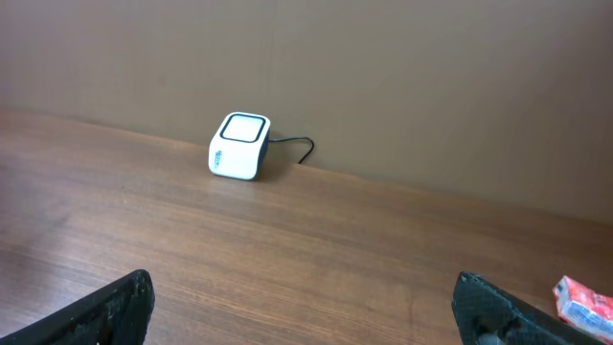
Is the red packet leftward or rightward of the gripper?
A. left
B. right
B
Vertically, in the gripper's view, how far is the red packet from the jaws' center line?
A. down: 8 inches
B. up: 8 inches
A
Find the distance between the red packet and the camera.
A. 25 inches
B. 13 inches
B
